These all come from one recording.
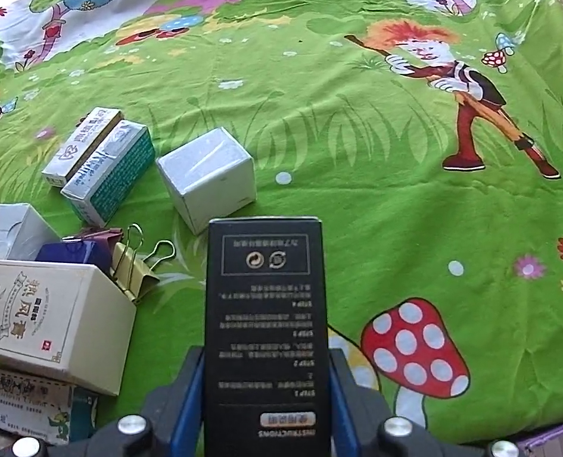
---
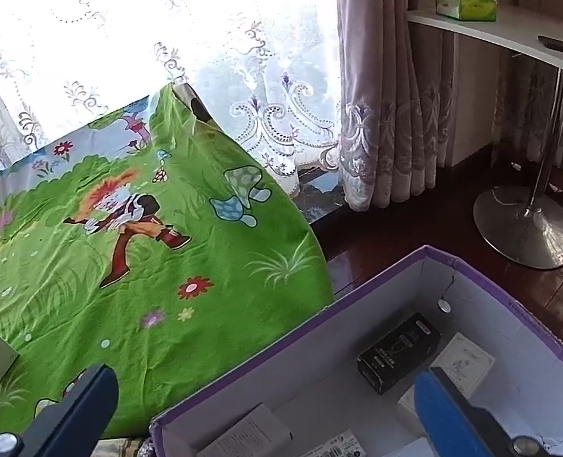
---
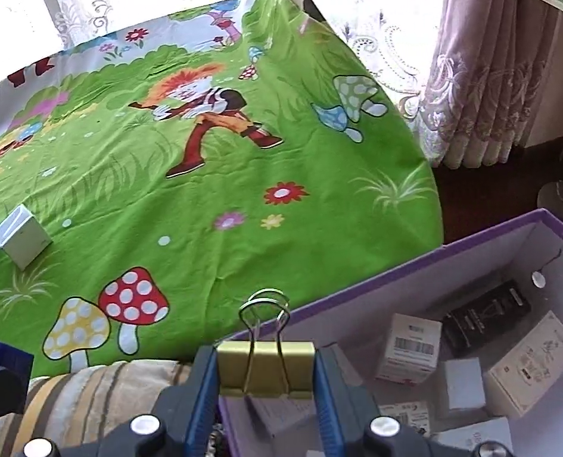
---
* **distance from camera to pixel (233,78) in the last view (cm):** 47.4
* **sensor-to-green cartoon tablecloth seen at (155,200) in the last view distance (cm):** 32.0
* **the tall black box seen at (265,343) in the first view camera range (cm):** 10.4
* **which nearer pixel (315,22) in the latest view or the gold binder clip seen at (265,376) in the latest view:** gold binder clip seen at (265,376) in the latest view
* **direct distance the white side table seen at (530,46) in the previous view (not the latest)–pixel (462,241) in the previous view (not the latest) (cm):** 71.5
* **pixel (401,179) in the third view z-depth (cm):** 30.5
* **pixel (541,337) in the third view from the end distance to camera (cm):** 16.7
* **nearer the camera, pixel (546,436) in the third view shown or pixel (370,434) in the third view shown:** pixel (370,434) in the third view shown
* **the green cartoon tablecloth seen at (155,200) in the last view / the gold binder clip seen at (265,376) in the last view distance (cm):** 24.6
